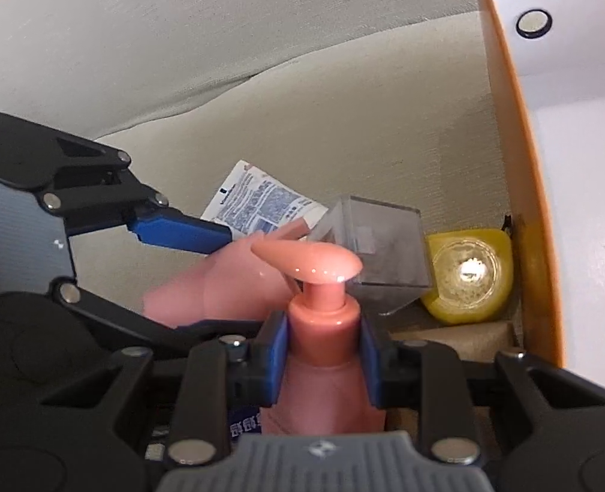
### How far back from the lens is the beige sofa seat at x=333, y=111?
It's about 37.1 centimeters away.

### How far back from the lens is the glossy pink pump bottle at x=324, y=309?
It's about 12.7 centimeters away.

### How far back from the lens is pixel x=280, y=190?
It's about 35.2 centimeters away.

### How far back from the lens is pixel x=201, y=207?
It's about 39.3 centimeters away.

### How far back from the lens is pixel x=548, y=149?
It's about 25.9 centimeters away.

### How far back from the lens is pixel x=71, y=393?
It's about 7.4 centimeters away.

